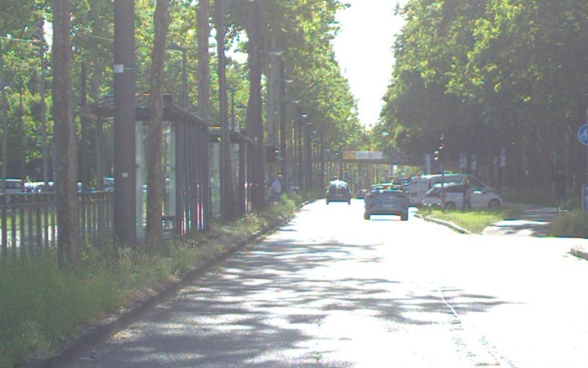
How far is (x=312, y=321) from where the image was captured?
947 inches

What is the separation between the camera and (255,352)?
1956cm

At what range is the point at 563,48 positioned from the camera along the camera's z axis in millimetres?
77898

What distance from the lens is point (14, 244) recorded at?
2543 centimetres

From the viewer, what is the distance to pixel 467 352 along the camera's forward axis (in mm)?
19918

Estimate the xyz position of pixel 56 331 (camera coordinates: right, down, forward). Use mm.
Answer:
(-1927, 1194, 18592)

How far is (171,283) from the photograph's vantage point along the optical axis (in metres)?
27.9

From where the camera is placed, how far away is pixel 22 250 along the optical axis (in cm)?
2278

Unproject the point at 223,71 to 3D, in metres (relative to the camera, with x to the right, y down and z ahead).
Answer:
(-1.58, -2.52, 51.46)

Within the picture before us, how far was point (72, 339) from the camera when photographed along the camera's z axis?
18.4 m

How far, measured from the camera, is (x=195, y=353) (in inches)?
760

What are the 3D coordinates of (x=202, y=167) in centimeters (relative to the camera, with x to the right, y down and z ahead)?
(-168, -31, 4186)

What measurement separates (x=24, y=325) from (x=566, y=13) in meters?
58.9

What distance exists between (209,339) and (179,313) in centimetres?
400
